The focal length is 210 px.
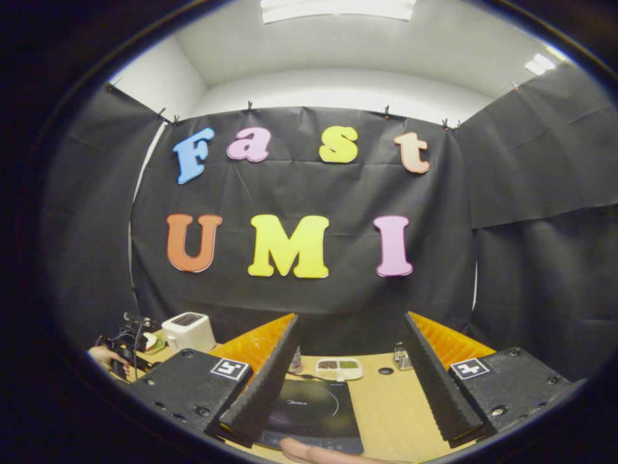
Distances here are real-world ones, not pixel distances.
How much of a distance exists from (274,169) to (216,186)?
310mm

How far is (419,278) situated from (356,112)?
110.8 centimetres

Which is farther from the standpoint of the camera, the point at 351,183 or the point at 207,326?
the point at 351,183

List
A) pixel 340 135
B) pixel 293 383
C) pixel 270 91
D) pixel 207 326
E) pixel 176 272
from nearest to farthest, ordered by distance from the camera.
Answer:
pixel 293 383 → pixel 207 326 → pixel 176 272 → pixel 340 135 → pixel 270 91

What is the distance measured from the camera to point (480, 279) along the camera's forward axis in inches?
26.77

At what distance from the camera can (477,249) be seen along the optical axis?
2.383ft

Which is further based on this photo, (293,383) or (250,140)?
(250,140)

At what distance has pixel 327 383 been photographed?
449 millimetres

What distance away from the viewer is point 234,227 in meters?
0.907

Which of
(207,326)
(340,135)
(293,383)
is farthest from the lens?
(340,135)

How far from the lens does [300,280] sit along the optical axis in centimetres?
87.6

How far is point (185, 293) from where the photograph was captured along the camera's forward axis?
0.819 meters

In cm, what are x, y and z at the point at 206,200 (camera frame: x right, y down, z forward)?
(-52.2, -17.5, 93.0)

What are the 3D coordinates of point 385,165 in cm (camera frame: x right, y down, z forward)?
(37.1, -37.9, 92.8)

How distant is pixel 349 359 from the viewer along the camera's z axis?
63.7 centimetres

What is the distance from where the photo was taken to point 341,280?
2.785 feet

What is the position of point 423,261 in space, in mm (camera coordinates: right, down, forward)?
(509, 154, 815)

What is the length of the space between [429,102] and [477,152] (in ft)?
3.995

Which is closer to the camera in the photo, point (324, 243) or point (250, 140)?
point (324, 243)

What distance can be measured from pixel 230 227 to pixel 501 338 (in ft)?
4.402

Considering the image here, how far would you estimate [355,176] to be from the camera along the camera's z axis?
0.945m

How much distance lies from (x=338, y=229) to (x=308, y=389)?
722 mm

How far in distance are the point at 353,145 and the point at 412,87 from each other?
1.407m
